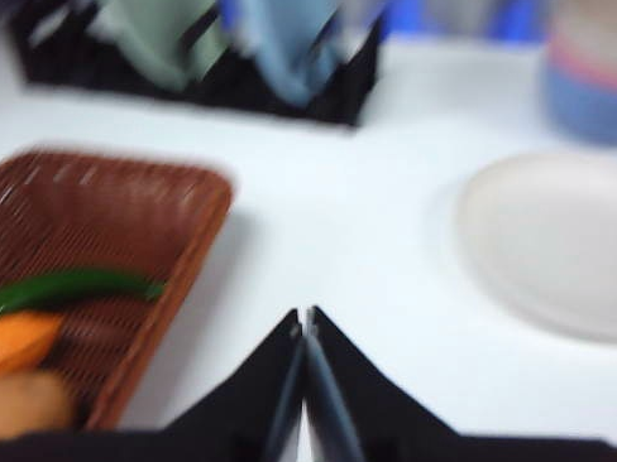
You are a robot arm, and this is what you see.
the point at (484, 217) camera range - 48.1 cm
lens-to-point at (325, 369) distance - 9.9 cm
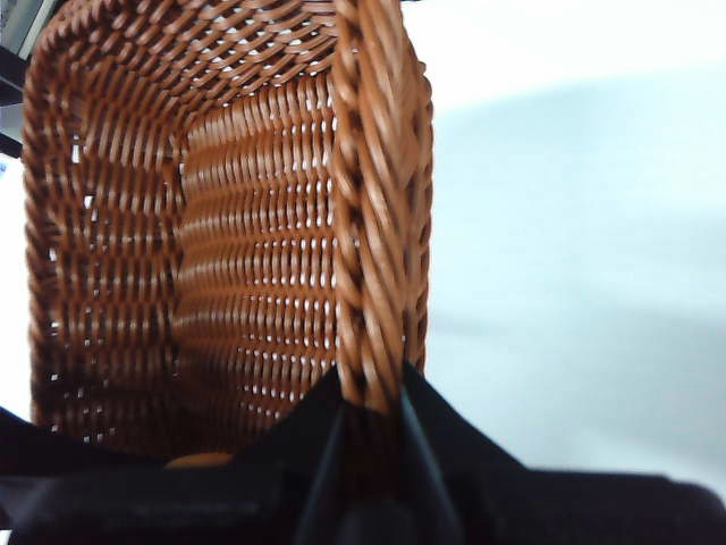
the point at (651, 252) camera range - 27.2 cm
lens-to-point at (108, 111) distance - 22.6 cm
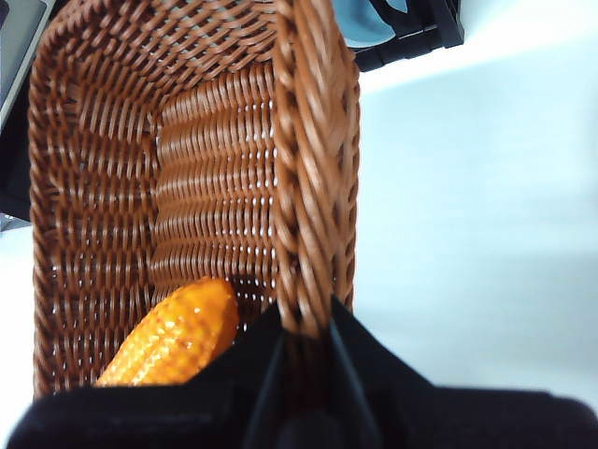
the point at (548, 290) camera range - 26.5 cm
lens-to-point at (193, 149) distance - 22.3 cm
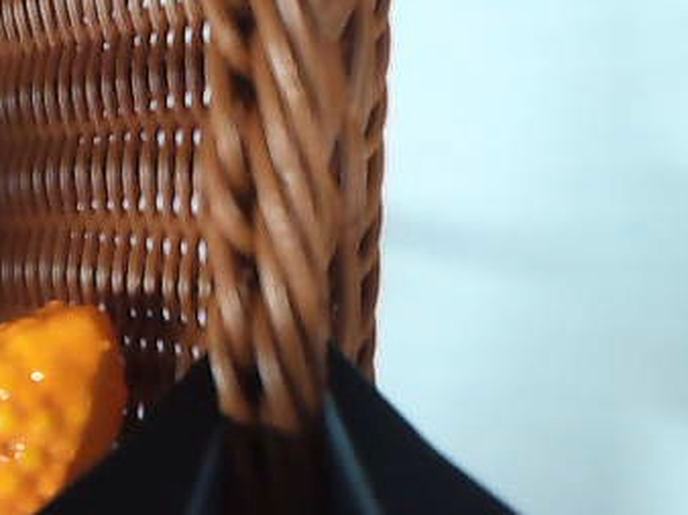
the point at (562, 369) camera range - 27.8 cm
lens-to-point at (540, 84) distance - 29.6 cm
